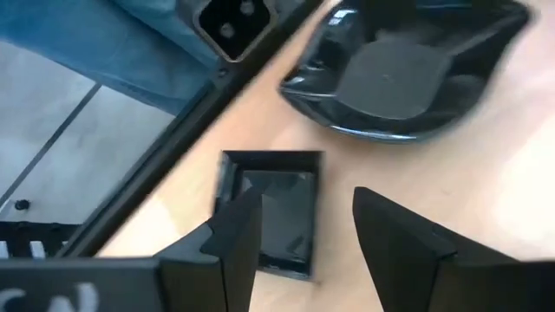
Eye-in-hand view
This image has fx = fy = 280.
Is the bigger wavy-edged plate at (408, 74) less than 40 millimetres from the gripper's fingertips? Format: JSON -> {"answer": false}
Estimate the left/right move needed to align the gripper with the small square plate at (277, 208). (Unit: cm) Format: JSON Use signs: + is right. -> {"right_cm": -1.1}
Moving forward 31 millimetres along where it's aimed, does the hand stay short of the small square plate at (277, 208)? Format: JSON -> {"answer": true}
